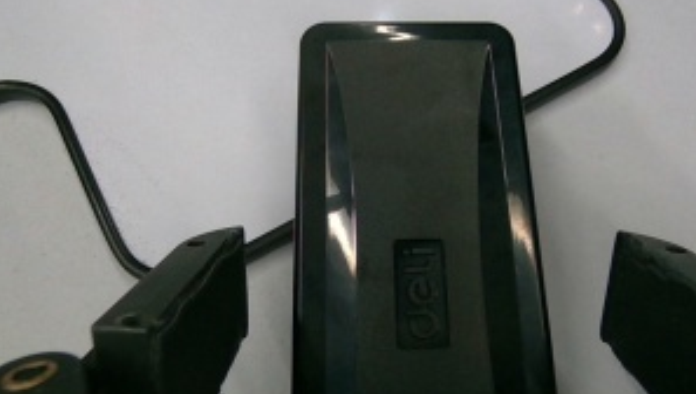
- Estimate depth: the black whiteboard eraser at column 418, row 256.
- around 0.098 metres
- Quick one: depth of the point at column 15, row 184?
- around 0.145 metres
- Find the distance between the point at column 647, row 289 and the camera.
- around 0.078 metres
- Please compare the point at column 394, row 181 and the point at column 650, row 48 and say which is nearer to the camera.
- the point at column 394, row 181
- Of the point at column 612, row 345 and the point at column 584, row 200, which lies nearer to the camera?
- the point at column 612, row 345
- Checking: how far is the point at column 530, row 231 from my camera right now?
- around 0.099 metres
